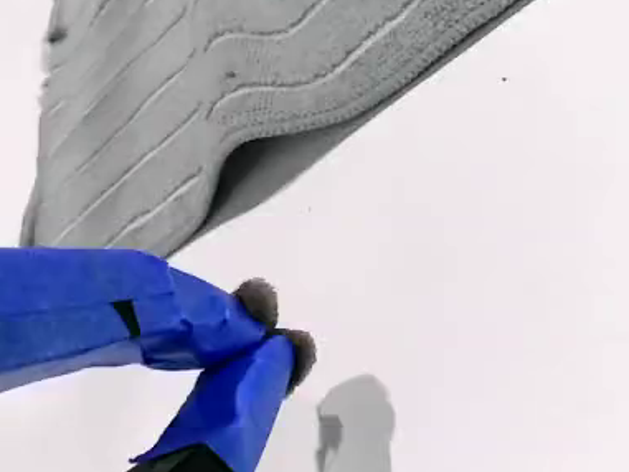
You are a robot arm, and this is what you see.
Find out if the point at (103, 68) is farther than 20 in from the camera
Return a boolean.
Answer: false
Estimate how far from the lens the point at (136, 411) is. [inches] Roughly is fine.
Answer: 9
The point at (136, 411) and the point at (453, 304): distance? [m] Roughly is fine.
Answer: 0.11
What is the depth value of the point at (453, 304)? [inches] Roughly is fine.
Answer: 6
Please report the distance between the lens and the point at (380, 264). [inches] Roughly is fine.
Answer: 6
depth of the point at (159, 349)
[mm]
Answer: 111
